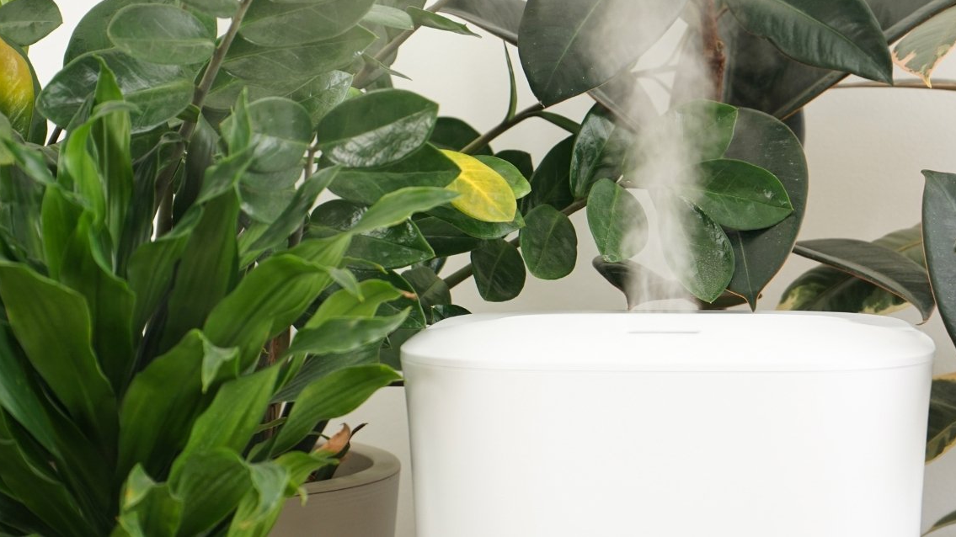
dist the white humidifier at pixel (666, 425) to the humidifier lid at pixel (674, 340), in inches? About 1.6 in.
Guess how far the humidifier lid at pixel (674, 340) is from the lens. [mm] About 611 mm.
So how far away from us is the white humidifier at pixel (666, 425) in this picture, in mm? About 593 mm.
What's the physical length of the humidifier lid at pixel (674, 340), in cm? About 24.4 cm.
